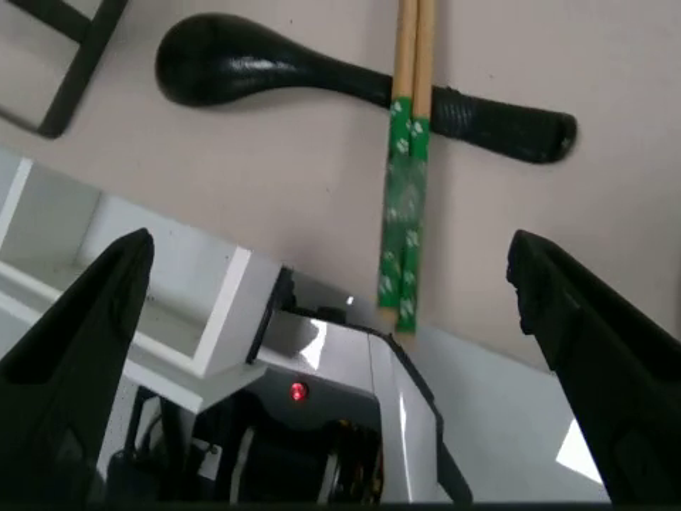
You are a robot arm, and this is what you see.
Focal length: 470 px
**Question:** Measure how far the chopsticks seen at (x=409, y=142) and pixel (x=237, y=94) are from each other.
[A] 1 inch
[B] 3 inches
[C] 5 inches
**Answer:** [B]

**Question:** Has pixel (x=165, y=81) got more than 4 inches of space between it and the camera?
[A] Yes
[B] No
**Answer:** [A]

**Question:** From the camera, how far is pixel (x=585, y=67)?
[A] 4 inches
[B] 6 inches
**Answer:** [B]

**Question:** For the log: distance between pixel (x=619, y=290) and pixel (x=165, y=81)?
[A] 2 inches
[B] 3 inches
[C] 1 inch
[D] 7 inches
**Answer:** [D]

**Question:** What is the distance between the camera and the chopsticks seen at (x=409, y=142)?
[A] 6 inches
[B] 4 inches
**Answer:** [A]

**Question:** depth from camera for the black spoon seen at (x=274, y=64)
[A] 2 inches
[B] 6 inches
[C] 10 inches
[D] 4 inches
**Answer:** [B]

